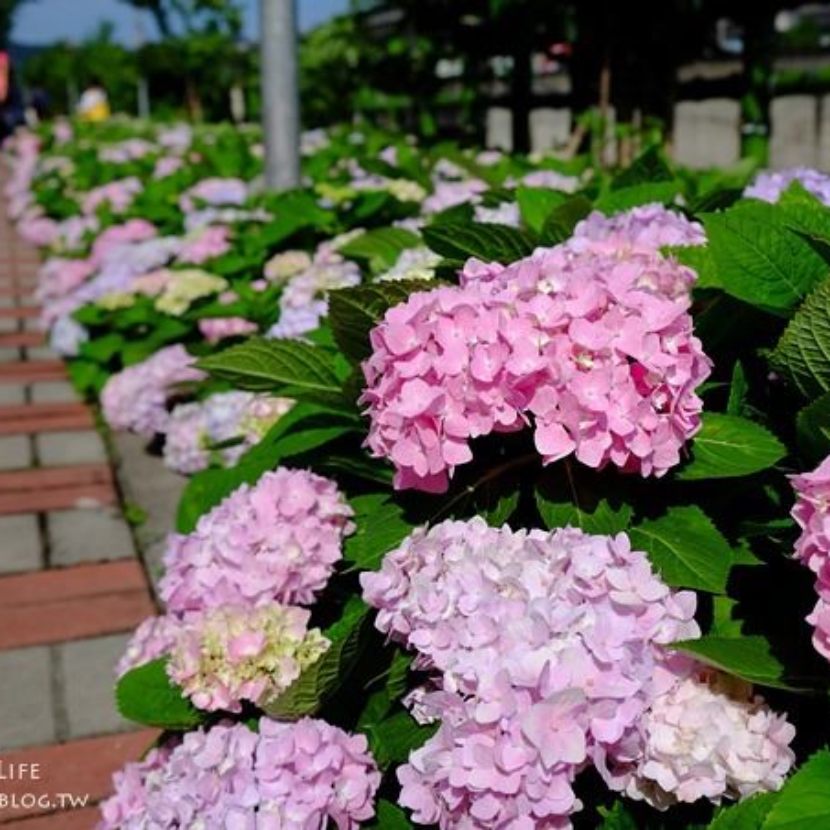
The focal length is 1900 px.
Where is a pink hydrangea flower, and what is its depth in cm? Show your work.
Location: (543, 363)
Opposite edges: (360, 400), (693, 334)
Size in pixels = √((693 − 360)² + (400 − 334)²) = 339 px
Physical size ≈ 17.3 cm
Distance = focal length × physical size / size in pixels = 1900 × 17.3 / 339 = 97.0 cm
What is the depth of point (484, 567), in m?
0.943
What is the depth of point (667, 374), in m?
0.965
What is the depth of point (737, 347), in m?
1.103
